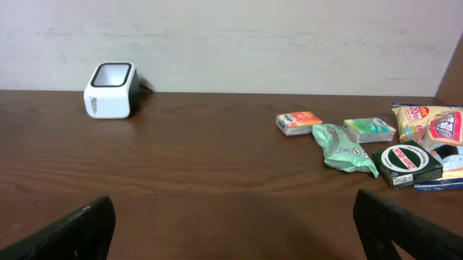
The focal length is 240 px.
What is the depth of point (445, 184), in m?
0.329
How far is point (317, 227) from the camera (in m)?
0.277
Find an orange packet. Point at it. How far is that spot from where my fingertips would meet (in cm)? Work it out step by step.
Where the fingertips would meet: at (228, 215), depth ≈ 9.5 cm
Orange packet: at (298, 122), depth ≈ 44.3 cm
Forward = object depth − fingertip depth = 44.3 − 9.5 = 34.8 cm
Right of the fingertips ≈ 13.0 cm
Down from the fingertips ≈ -4.7 cm
Distance = √(forward² + right² + down²) = √(34.8² + 13.0² + (-4.7)²) = 37.4 cm
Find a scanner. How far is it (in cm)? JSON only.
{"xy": [111, 88], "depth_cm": 45.0}
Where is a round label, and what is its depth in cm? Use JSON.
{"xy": [409, 162], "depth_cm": 33.7}
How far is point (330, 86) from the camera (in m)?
0.606
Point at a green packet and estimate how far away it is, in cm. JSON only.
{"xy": [347, 150], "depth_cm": 35.5}
